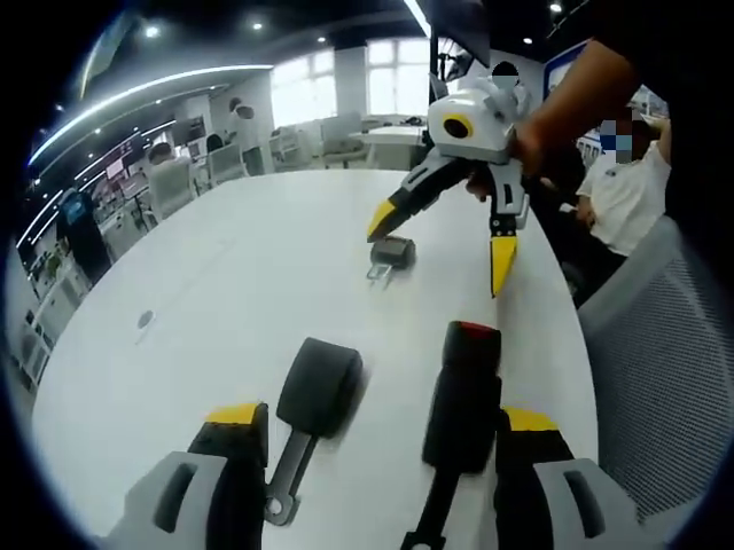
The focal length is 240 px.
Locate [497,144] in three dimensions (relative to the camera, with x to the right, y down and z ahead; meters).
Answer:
(0.106, -0.133, 0.164)

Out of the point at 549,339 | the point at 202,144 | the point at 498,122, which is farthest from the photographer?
the point at 202,144

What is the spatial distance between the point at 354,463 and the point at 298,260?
0.28 metres

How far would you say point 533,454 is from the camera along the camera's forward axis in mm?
59

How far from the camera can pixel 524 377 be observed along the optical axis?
19.0cm

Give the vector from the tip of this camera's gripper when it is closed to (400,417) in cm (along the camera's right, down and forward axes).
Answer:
(1.6, 3.8, 6.0)

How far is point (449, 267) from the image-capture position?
1.036 feet

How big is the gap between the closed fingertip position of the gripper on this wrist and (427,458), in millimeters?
65

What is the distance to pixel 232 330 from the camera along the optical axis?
24.3 cm

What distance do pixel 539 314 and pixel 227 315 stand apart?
15.01 inches

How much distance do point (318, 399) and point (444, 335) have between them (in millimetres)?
136

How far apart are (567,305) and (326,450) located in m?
0.33

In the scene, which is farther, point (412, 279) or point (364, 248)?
point (364, 248)

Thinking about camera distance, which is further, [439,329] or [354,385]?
[439,329]

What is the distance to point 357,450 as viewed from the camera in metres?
0.16

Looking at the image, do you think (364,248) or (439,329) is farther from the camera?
(364,248)

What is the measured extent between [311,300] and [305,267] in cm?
7.0

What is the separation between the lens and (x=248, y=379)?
19.9cm

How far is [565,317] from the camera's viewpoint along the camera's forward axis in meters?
0.24

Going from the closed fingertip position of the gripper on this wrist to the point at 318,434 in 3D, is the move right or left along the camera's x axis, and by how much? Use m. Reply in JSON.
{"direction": "left", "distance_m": 0.046}

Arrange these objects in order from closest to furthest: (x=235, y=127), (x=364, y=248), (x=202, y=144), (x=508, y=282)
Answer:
(x=508, y=282), (x=364, y=248), (x=202, y=144), (x=235, y=127)

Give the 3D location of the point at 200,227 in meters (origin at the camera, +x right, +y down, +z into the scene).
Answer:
(-0.450, -0.175, 0.485)

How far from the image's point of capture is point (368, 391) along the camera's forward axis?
0.19 meters

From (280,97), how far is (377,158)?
341.7 cm

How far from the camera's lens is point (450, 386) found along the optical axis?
6.49 inches

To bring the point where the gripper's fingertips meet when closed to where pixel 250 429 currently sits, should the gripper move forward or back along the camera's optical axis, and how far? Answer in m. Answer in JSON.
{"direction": "back", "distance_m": 0.042}

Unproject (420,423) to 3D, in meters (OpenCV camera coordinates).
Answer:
(0.035, 0.100, 0.170)
